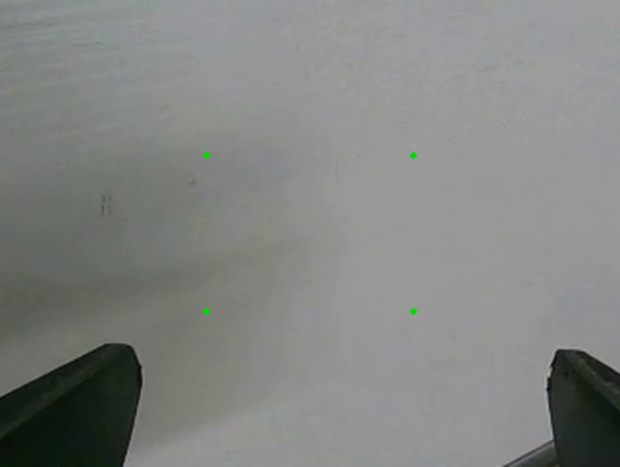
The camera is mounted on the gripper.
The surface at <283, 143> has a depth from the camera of 23.0 centimetres.
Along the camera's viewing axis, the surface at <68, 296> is 21.4 centimetres out.
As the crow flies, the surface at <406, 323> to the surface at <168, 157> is 12.6 centimetres.
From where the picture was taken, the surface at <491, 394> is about 35.0 centimetres away.
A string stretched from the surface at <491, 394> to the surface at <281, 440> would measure 11.6 centimetres.
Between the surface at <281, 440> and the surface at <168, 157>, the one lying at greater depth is the surface at <281, 440>.
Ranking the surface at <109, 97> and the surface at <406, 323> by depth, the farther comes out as the surface at <406, 323>.
